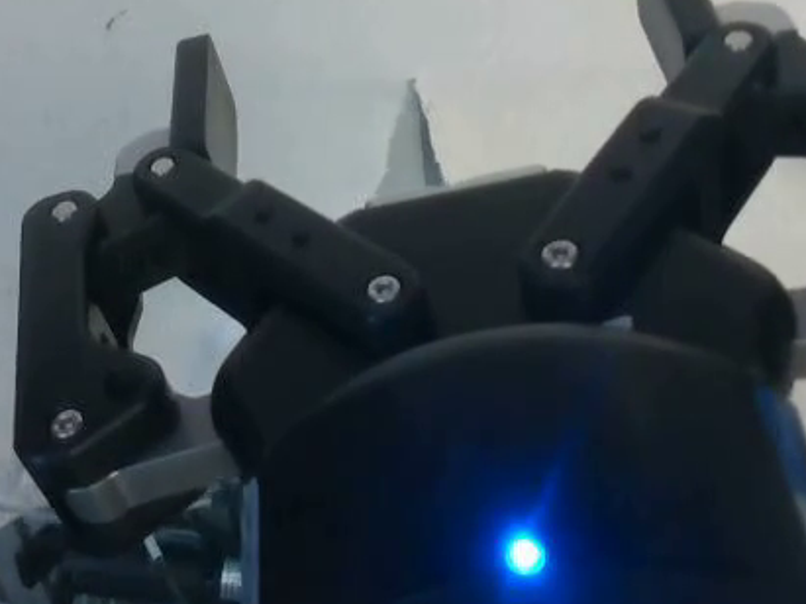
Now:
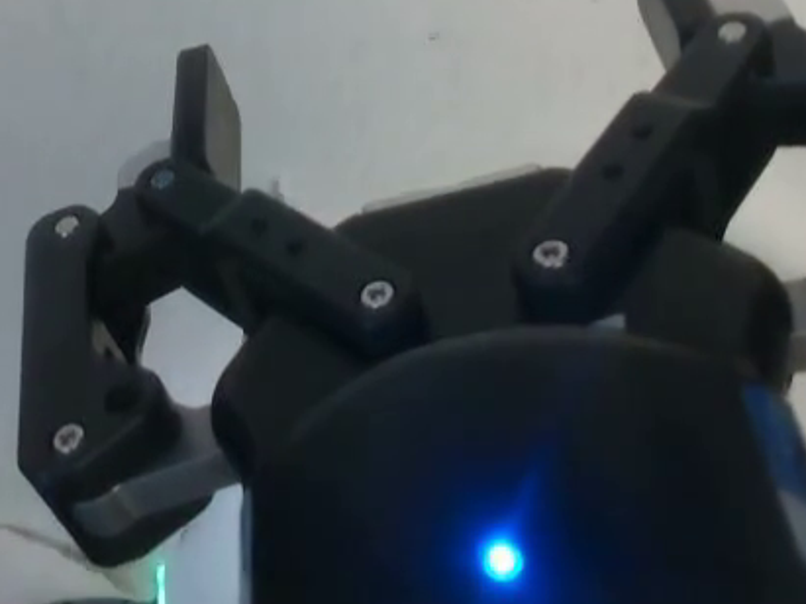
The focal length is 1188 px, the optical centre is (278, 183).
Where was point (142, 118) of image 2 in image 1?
[303, 10]
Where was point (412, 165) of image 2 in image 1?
[540, 73]
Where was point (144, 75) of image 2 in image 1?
out of view
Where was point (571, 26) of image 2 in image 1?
out of view
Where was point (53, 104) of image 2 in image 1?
out of view
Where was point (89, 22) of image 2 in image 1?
out of view
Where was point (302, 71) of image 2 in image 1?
out of view
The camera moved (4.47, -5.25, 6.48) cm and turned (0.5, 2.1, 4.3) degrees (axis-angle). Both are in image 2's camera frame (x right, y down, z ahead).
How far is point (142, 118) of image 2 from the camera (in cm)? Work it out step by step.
In image 1: (303, 10)
Lens distortion: small
Corrected for the turn = (303, 10) rotated by (-0.5, -2.1, -4.3) degrees = (247, 21)
Parallax in x = 247 - 142 = 105 px
Pixels from centre = 247 - 278 = -31 px
Depth = (focal length * move right - pixels from centre * move ahead) / parallax = (1188 * 4.47 - (-31) * 6.48) / 105 = (5310.36 - (-200.88)) / 105 = 5511.24 / 105 = 52.5 cm
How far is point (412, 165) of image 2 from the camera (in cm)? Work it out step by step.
In image 1: (540, 73)
Lens distortion: small
Corrected for the turn = (540, 73) rotated by (-0.5, -2.1, -4.3) degrees = (486, 67)
Parallax in y = 67 - 165 = -98 px
Pixels from centre = 67 - 183 = -116 px
Depth = (focal length * move down - pixels from centre * move ahead) / parallax = (1188 * (-5.25) - (-116) * 6.48) / (-98) = (-6237 - (-751.68)) / (-98) = -5485.32 / (-98) = 56.0 cm
